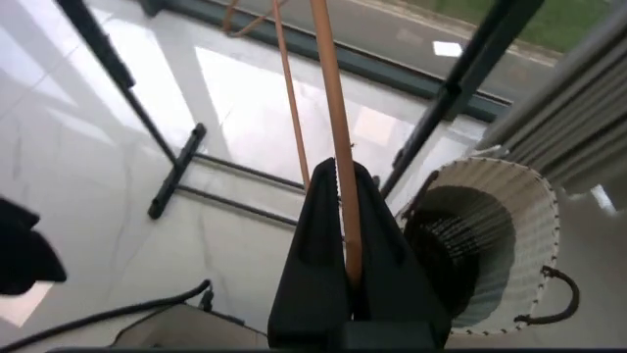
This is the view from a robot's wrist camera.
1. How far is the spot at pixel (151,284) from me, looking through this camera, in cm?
I'd estimate 102.2 centimetres.
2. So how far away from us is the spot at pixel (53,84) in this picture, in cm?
It's about 129.6 centimetres away.
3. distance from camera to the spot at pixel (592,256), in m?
Around 1.167 metres.
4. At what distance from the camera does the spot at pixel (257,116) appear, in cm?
The camera is 131.6 centimetres from the spot at pixel (257,116).
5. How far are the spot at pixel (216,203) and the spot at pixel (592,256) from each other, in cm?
I'd say 140.8 centimetres.
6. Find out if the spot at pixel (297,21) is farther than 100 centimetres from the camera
Yes
